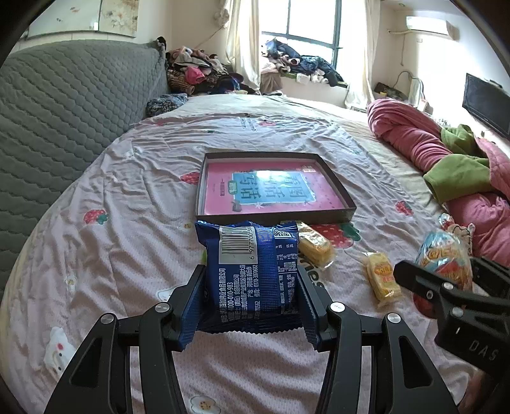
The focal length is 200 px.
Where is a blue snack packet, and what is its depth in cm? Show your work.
Pixel: (252, 260)
Edges: (206, 277), (297, 276)
Span in pixels = √((297 − 206)² + (277 − 276)²) = 91 px
Real span ≈ 5.1 cm
Distance from the camera = focal length × real span ÷ span in pixels = 200 × 5.1 ÷ 91 = 11.2 cm
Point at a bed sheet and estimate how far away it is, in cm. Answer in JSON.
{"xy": [114, 246], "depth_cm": 27.2}
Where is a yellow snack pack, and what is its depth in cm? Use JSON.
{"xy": [379, 269], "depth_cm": 23.8}
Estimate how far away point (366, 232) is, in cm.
33.9
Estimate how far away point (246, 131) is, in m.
0.66
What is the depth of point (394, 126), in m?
0.69
